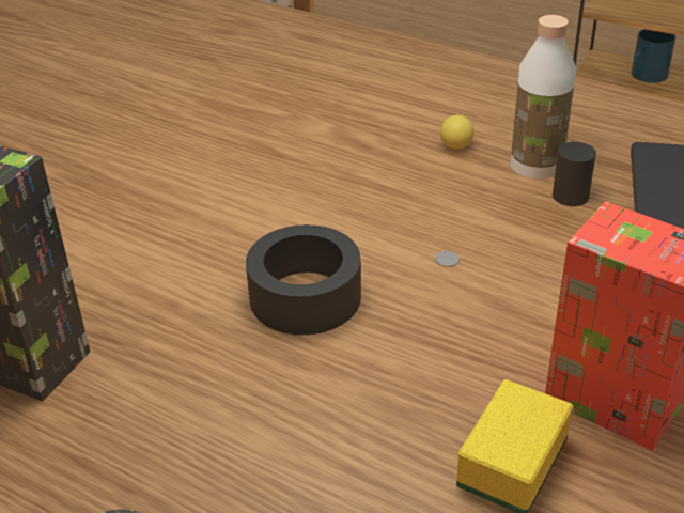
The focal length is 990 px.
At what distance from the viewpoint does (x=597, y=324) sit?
0.770m

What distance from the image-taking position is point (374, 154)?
46.02 inches

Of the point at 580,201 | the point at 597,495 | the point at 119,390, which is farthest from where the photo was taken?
the point at 580,201

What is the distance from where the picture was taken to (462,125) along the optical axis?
1.147m

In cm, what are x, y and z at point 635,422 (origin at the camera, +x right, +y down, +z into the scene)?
(23.7, 13.4, 80.0)

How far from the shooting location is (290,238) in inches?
38.07

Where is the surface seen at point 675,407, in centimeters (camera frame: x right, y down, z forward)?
(27.7, 12.5, 82.1)

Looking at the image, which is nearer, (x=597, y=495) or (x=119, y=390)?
(x=597, y=495)

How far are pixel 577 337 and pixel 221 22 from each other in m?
0.871

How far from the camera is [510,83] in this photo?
1.296 m

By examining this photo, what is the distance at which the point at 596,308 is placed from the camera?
762 millimetres

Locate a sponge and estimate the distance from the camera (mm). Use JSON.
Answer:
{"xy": [514, 447], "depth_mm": 759}

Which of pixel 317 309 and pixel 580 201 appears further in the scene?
pixel 580 201

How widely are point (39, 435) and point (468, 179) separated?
0.550m

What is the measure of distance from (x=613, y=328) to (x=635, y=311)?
0.028m

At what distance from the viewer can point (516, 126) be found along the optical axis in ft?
3.617

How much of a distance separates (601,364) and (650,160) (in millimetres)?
410

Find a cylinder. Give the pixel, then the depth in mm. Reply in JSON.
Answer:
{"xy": [574, 173], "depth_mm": 1050}

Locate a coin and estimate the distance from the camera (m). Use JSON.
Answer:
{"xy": [447, 259], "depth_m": 1.006}

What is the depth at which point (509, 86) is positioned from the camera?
1292mm
